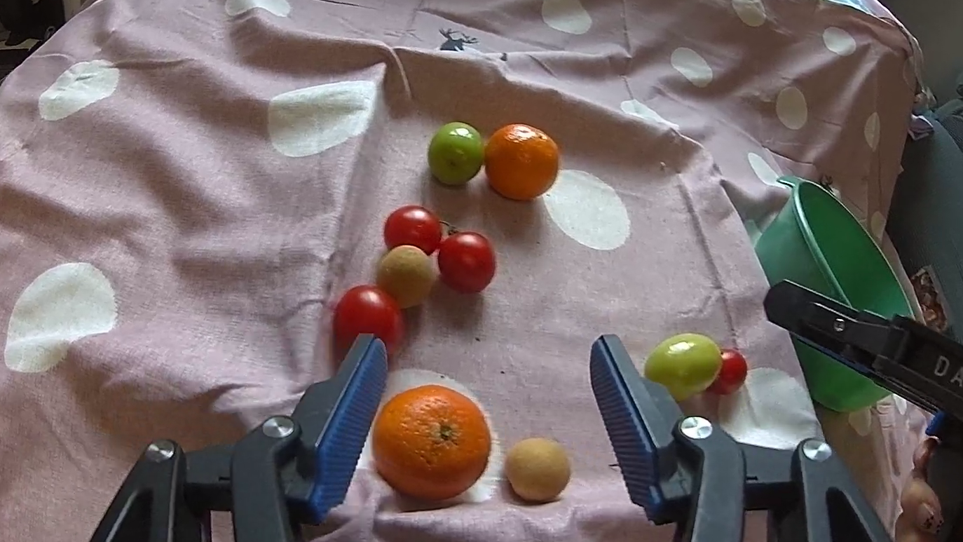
Does the cloth located at [177, 170] need moving right or left to be centred horizontally in the frame? right
To reach the green apple, which way would the cloth located at [177, 170] need to slide across the image, right or left? right
Does the green apple measure more than 1.7 inches in width? no
Would a robot that picked up the small tan fruit located at [537, 469] and carried it to the green apple need to move it farther from the camera or closer to the camera? farther
Direction check: does moving the cloth located at [177, 170] to the small tan fruit located at [537, 469] mean going left or right in the image? right
Which way does the small tan fruit located at [537, 469] have to go in the picture to reach the cloth located at [177, 170]? Up or down? up
